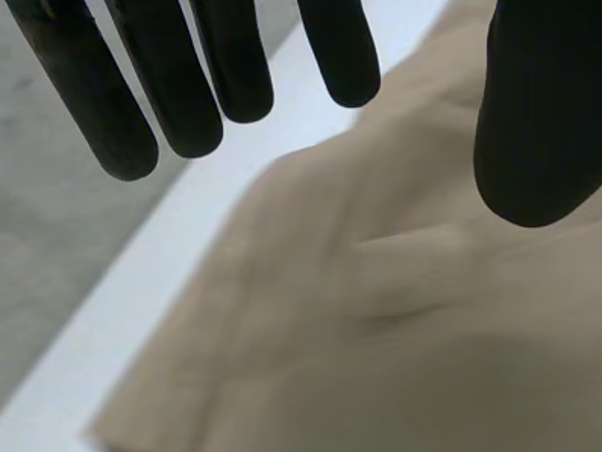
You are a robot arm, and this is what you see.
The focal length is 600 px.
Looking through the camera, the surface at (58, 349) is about 19.7 inches away.
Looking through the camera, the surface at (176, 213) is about 21.8 inches away.
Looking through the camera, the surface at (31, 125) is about 21.1 inches away.
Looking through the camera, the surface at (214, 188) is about 20.8 inches away.
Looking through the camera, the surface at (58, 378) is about 18.2 inches away.
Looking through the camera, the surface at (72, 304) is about 21.2 inches away.
